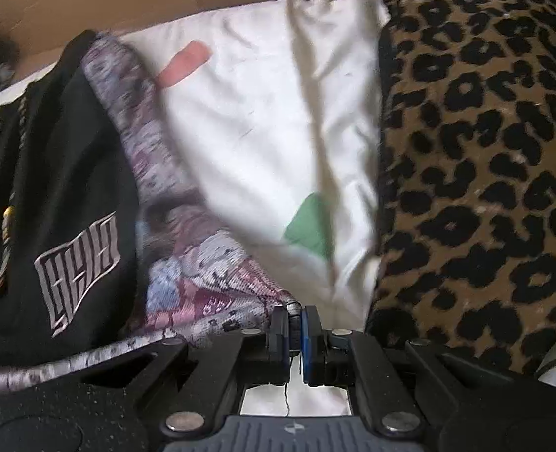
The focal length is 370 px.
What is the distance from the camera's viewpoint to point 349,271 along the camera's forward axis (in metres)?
0.20

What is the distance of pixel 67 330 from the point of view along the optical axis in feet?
0.79

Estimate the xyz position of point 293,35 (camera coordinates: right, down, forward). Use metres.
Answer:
(0.011, -0.165, 0.290)

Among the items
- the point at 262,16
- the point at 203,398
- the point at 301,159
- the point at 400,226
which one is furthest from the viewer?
the point at 262,16

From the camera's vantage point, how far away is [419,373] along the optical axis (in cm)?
7.4

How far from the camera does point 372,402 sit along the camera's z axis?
0.201ft

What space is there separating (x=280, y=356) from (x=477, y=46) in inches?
7.39

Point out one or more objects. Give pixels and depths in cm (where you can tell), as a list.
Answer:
- bear-patterned fabric (201, 283)
- white bedsheet (280, 110): 26.9 cm
- leopard-print garment (518, 150): 14.9 cm

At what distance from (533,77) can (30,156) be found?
43.0cm

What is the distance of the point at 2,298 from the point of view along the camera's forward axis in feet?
0.90

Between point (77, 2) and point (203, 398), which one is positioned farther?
point (77, 2)

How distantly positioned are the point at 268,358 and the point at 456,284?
118 mm

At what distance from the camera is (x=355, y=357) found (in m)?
0.08

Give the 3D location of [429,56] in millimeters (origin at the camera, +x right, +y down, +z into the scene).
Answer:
(83, -95, 178)

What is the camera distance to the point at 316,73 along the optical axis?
0.27 meters

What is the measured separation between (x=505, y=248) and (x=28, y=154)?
418mm

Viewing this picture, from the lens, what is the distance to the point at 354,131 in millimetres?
244

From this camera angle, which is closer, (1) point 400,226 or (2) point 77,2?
(1) point 400,226
